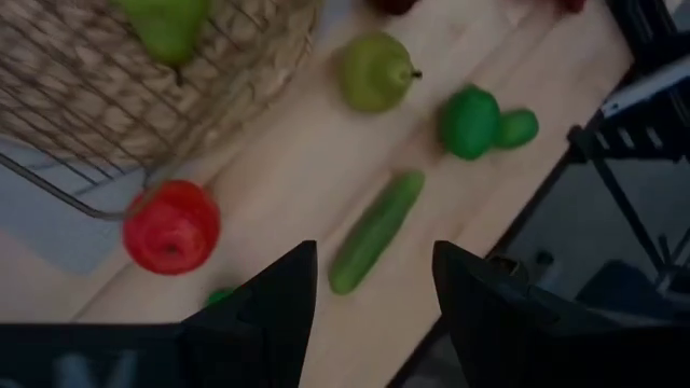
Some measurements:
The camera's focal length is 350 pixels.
If you slide a card upward over the picture from the bottom, which of the cucumber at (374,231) or the green pear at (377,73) disappears sooner?
The cucumber.
Which of the green pear or the cucumber survives longer if the picture is cropped upward from its bottom?
The green pear.
